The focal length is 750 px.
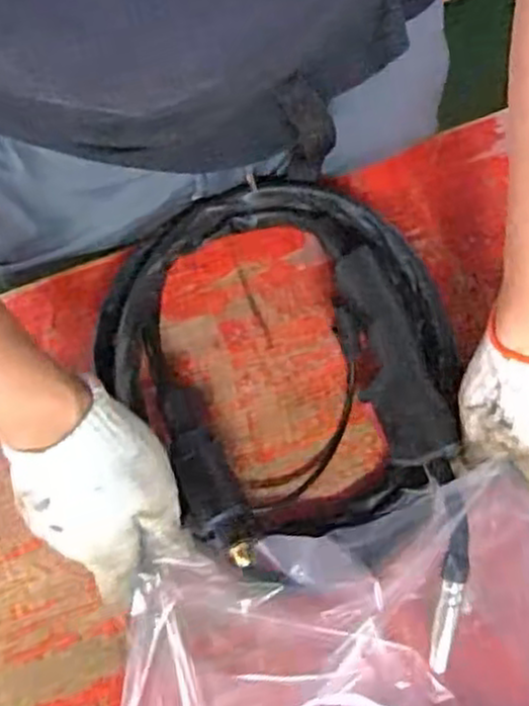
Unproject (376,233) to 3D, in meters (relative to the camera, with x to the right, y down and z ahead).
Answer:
(0.081, -0.087, 0.529)

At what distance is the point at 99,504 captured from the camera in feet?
1.440

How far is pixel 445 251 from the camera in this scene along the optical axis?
1.872 ft

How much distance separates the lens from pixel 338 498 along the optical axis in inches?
20.82

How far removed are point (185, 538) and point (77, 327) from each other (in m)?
0.191

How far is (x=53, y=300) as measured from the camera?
58.9cm

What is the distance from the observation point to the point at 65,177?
21.07 inches

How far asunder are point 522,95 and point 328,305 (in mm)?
239

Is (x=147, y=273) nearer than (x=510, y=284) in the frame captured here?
No

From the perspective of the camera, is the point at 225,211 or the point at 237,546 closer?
the point at 237,546

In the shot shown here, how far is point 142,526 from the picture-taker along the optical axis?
18.45 inches

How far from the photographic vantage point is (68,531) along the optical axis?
45.9 cm

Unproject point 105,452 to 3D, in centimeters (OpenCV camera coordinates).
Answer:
(-8.8, 5.4, 43.4)

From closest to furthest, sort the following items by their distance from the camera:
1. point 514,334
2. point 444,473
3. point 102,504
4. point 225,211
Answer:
point 514,334 → point 102,504 → point 444,473 → point 225,211

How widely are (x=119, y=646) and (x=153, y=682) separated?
2.25 inches

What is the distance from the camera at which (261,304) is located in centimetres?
57.2

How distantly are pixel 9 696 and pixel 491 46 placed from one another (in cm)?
58.1

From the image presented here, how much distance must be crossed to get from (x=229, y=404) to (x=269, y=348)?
5.1 centimetres

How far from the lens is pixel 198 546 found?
488 millimetres

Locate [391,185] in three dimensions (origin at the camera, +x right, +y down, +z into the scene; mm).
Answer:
(103, -135, 587)

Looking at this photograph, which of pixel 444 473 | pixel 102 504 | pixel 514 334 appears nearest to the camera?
pixel 514 334

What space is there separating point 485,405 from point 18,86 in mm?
308

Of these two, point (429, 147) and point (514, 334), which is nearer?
point (514, 334)
